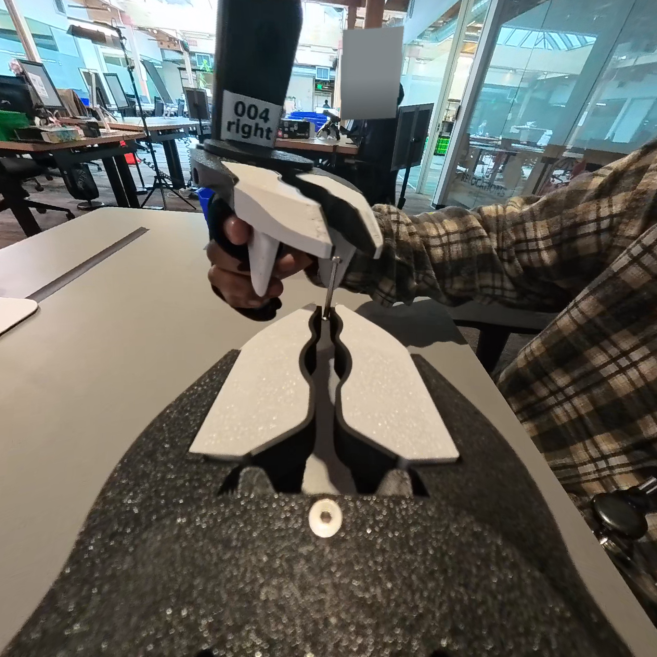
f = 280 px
what depth is pixel <383, 190> at 1.79 metres
closer to camera: pixel <551, 418> or pixel <17, 114>? Pixel <551, 418>
Of pixel <637, 613> and pixel <521, 62>, which sits deeper in the scene? Pixel <521, 62>
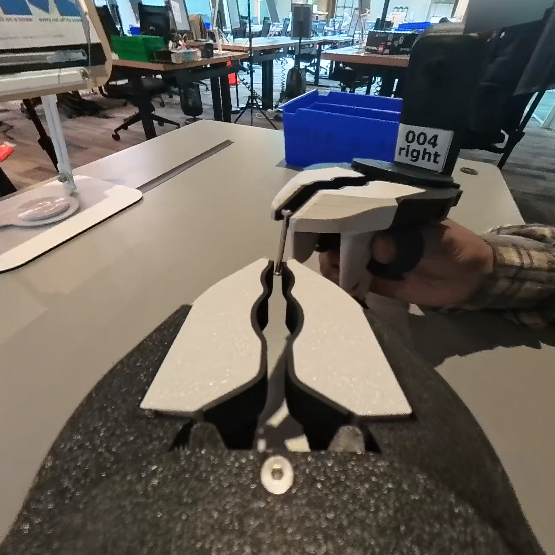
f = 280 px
what depth is pixel <486, 78> at 1.36 metres
closer to camera: pixel <301, 26> or pixel <161, 180>? Pixel <161, 180>
Of pixel <199, 110> and pixel <307, 117>, which sits deeper in the scene? Pixel <199, 110>
